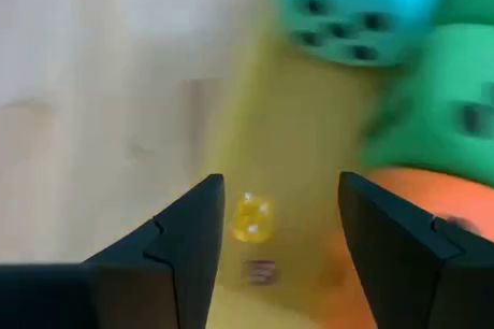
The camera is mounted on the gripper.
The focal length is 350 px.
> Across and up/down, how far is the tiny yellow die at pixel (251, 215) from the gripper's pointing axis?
13 mm to the left; 62 mm down
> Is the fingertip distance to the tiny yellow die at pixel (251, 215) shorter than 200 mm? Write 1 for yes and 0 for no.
1
